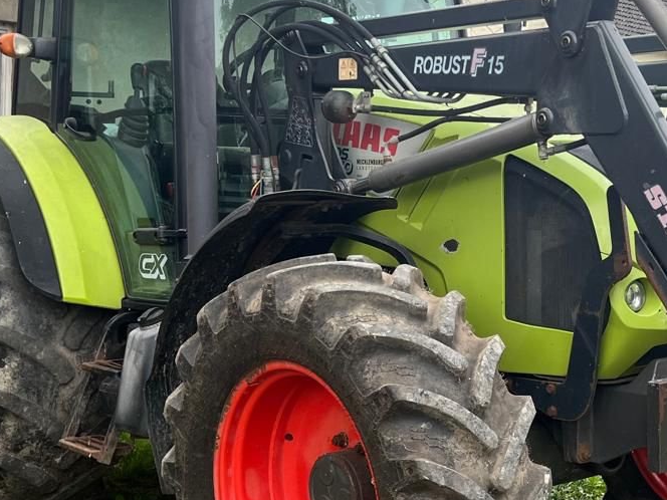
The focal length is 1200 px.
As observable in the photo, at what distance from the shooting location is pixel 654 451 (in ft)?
10.5

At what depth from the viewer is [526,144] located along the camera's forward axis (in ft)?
10.7

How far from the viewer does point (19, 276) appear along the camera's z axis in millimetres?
4323

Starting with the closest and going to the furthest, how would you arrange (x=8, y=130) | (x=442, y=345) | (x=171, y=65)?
(x=442, y=345) → (x=171, y=65) → (x=8, y=130)

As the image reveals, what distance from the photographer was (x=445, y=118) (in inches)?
146

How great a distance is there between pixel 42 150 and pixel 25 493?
1253 millimetres

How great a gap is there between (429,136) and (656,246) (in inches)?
41.2

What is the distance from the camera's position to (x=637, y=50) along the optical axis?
3.44 metres

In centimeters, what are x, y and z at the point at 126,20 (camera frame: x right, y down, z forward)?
(-73, -82, 445)

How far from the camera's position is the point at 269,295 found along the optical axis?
3.11 m

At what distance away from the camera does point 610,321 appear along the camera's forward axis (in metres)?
3.24

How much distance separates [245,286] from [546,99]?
943mm

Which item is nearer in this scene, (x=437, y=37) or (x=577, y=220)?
(x=577, y=220)

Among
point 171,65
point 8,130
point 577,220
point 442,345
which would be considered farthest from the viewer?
point 8,130

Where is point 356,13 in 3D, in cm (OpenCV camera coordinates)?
(8, -84, 432)

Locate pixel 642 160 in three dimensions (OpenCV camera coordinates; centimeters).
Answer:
(76, -22, 292)

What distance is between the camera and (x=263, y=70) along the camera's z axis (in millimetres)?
4124

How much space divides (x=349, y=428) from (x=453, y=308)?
51 centimetres

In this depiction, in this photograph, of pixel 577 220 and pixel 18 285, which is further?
pixel 18 285

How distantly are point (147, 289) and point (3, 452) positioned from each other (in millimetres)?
721

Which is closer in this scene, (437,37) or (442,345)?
(442,345)

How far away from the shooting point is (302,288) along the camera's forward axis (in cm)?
305

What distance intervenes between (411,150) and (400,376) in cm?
113
